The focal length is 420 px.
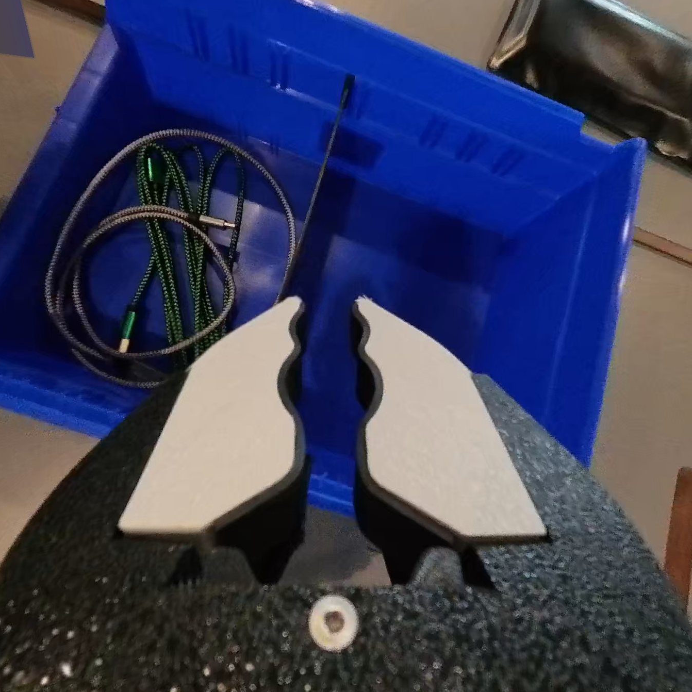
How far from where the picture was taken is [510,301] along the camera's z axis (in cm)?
27.3

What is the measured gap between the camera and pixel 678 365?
320 millimetres

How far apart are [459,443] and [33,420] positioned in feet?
0.833

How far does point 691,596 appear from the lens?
11.58 inches

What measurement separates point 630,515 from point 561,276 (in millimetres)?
181

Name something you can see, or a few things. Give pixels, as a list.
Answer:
- black divider [318,181]

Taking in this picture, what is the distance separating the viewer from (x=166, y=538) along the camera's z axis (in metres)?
0.062

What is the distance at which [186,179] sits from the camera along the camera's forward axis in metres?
0.267

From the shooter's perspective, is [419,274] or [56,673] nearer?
[56,673]

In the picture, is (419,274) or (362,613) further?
(419,274)

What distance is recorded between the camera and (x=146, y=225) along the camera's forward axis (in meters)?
0.257

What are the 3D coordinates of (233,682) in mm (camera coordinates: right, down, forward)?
(-12, 36, 45)

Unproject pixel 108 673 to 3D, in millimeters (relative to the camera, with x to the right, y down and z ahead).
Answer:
(-26, 36, 45)

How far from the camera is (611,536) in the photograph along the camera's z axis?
2.60 inches

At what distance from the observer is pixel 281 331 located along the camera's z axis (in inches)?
4.25

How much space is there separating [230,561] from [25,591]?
1.07 inches

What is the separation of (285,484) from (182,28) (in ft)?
0.833
